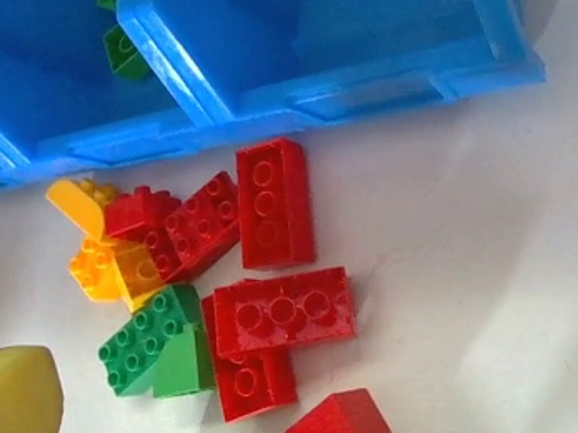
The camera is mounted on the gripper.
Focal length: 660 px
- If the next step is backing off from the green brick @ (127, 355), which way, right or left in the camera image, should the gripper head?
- Right
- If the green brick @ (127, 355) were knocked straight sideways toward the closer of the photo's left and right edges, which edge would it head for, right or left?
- Left
